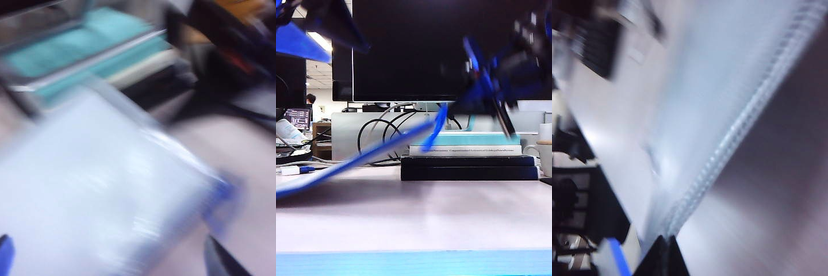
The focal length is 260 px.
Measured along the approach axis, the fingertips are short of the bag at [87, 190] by 20.9 cm.
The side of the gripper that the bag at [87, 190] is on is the left.
